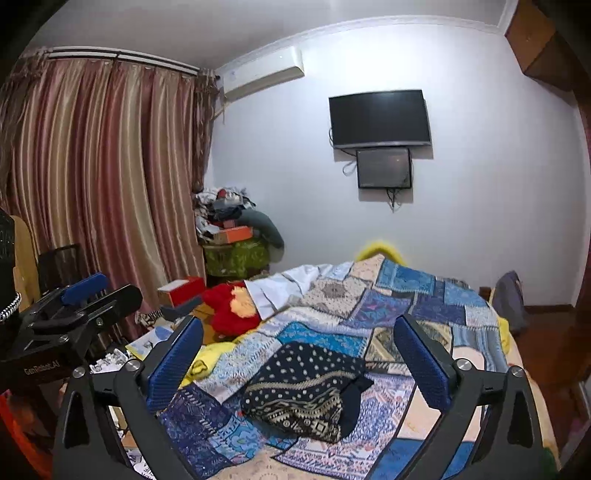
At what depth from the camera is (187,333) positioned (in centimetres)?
9.2

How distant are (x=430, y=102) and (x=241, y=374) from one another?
6.383ft

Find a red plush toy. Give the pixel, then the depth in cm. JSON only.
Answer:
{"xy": [229, 307], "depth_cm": 78.1}

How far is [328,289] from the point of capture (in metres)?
0.910

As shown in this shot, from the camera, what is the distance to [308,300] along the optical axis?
2.869 ft

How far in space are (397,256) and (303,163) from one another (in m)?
1.083

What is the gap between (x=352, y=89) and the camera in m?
1.456

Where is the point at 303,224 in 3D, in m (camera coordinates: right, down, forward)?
(0.050, -0.214, 1.962)

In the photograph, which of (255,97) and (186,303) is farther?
(255,97)

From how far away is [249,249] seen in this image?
1.852 metres

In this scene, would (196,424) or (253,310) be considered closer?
(196,424)

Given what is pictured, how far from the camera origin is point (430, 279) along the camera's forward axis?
85.5 centimetres

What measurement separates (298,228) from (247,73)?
5.355ft

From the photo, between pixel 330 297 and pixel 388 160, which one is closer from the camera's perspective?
pixel 330 297

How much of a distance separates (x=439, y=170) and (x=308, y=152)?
1.066 m

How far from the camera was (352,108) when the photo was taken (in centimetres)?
145.7

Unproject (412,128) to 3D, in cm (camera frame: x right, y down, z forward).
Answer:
(82.3, -86.6, 130.7)

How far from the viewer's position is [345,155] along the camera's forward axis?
1645 millimetres
